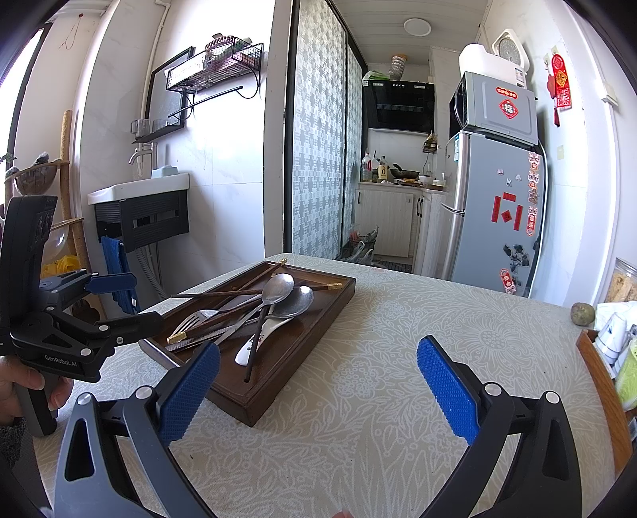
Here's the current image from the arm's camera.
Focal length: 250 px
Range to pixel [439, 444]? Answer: 0.144 meters
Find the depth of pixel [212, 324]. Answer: 0.264 meters
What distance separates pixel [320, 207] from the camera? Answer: 1.438 meters
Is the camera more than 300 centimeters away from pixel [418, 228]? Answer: No
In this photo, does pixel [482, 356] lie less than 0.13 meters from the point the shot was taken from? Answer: No
